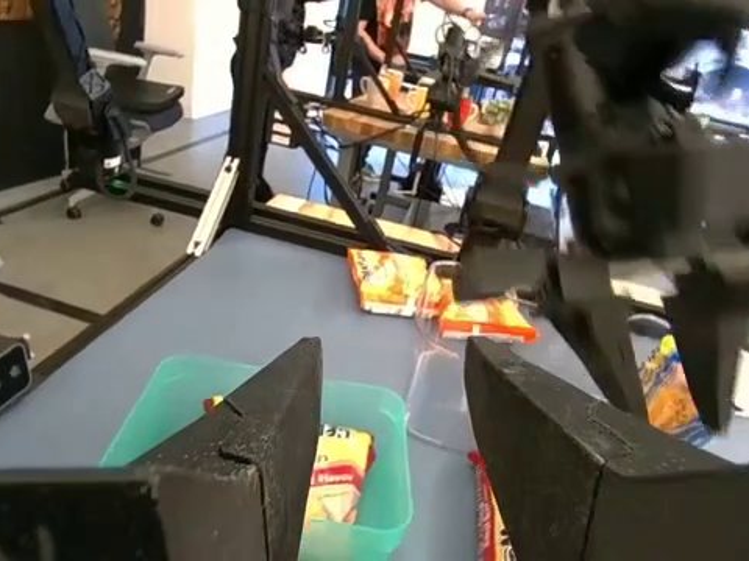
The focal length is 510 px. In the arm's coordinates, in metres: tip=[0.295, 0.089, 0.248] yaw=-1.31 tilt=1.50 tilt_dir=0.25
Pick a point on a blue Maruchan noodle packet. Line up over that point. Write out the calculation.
Blue Maruchan noodle packet: pixel (674, 418)
Spot straight below the gripper: below the picture
Error right in the picture ≈ 0.270 m
Error up in the picture ≈ 0.222 m
Picture right, in the arm's axes = (cos(yaw), sin(yaw)) = (cos(-1.31), sin(-1.31)) = (0.258, -0.966)
Picture up, in the arm's axes = (-sin(yaw), cos(yaw)) = (0.966, 0.258)
Move = error right · picture right + error up · picture up = 0.270 · (0.258, -0.966) + 0.222 · (0.966, 0.258) = (0.284, -0.204) m
Target = tip + move = (0.295, 0.089) + (0.284, -0.204) = (0.579, -0.115) m
Distance to move = √(0.284² + (-0.204)²) = 0.350 m
Lined up before the move (within 0.02 m)? 0.350 ≥ 0.02, so no
